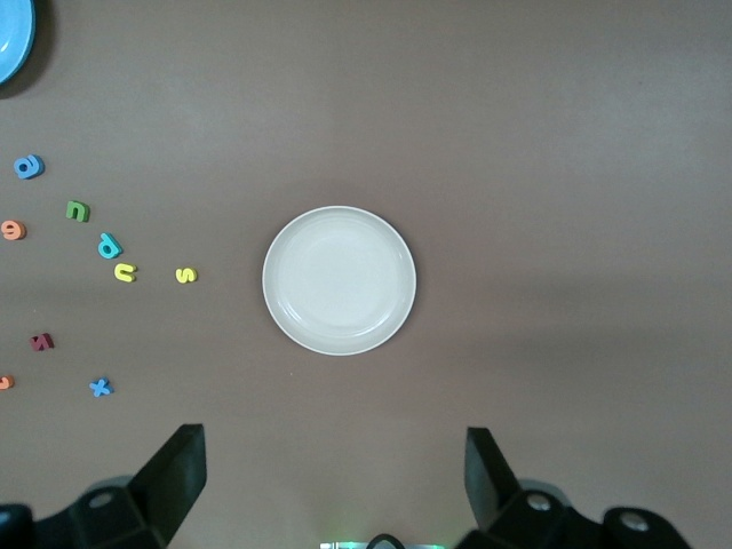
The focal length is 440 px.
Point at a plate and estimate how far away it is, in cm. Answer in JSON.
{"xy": [339, 275], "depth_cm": 59.2}
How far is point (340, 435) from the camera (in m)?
0.649
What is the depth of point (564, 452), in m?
0.645
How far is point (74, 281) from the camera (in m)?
0.610
